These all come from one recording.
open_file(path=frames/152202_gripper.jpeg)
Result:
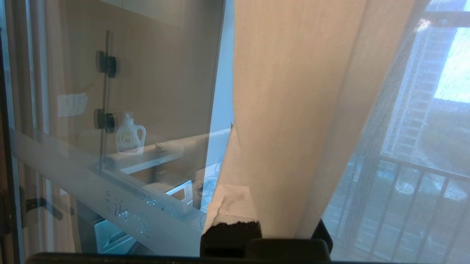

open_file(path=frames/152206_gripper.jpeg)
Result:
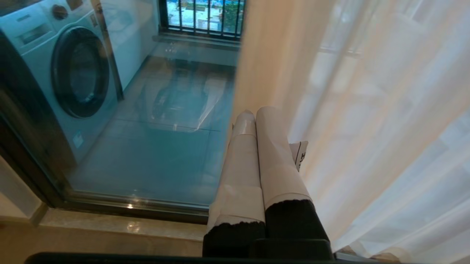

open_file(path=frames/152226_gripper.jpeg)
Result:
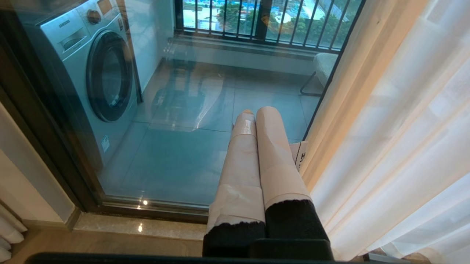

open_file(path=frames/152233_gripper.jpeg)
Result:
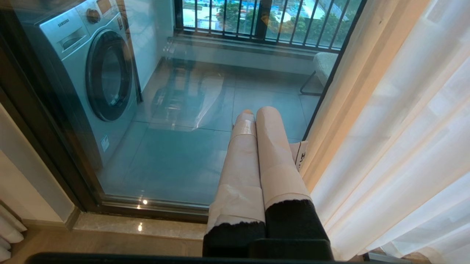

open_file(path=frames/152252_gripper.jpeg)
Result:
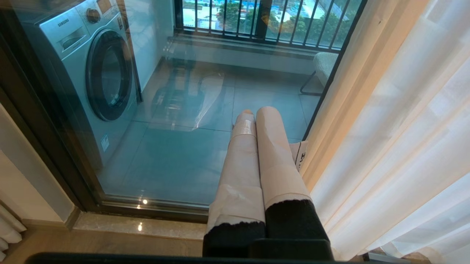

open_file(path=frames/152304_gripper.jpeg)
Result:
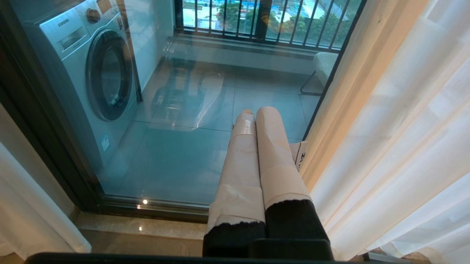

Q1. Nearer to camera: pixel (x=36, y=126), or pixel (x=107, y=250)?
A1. I'd say pixel (x=36, y=126).

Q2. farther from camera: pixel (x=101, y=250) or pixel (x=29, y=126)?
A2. Pixel (x=101, y=250) is the farther one.

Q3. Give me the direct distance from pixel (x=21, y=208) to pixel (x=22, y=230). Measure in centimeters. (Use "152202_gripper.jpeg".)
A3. Estimated: 6.3 cm.

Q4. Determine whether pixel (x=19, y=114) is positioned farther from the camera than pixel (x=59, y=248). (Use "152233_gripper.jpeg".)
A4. No

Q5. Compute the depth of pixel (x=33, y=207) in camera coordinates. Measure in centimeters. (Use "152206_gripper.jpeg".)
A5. Roughly 94.9 cm from the viewpoint.

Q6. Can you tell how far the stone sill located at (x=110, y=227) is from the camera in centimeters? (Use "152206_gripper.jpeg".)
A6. Depth: 108.9 cm.

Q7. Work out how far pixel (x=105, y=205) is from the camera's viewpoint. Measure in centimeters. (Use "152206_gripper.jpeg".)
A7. Around 110.3 cm.

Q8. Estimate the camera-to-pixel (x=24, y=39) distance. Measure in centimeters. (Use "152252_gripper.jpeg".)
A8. 58.9 cm.

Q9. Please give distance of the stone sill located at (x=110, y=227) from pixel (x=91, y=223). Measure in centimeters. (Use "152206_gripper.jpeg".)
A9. Just about 9.7 cm.

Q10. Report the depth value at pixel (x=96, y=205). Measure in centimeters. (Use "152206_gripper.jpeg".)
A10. It's 110.6 cm away.

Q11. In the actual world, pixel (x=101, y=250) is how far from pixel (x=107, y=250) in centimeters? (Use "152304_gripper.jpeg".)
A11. Around 2.7 cm.

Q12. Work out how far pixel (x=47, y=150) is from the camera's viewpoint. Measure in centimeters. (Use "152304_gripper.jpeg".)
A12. Approximately 82.4 cm.

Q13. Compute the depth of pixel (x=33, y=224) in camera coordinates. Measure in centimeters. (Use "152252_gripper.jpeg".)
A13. 111.0 cm from the camera.

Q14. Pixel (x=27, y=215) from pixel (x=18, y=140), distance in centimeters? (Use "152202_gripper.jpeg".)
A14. Approximately 19.6 cm.

